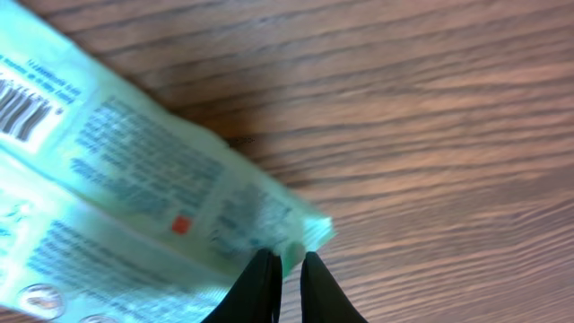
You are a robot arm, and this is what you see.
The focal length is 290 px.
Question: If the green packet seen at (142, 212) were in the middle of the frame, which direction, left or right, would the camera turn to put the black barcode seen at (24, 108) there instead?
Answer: left

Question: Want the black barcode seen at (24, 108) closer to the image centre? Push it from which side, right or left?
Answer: left

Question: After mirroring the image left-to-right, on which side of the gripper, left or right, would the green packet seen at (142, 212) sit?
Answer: right

